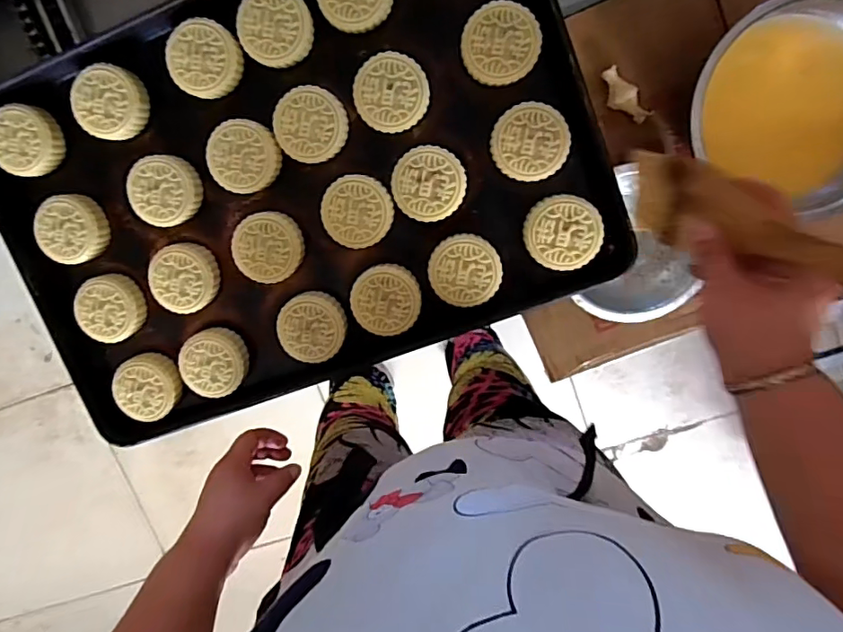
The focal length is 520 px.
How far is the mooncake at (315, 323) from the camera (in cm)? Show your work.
Edges: (311, 291), (311, 363)
Physical size: about 7.6 cm
Apparent size = 363 - 291 = 72 px
Depth = focal length * physical size / apparent size = 520 * 7.6 / 72 = 54.9 cm
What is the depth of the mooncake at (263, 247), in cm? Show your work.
Edges: (230, 247), (305, 247)
Physical size: about 7.6 cm
Apparent size = 305 - 230 = 75 px
Depth = focal length * physical size / apparent size = 520 * 7.6 / 75 = 52.7 cm
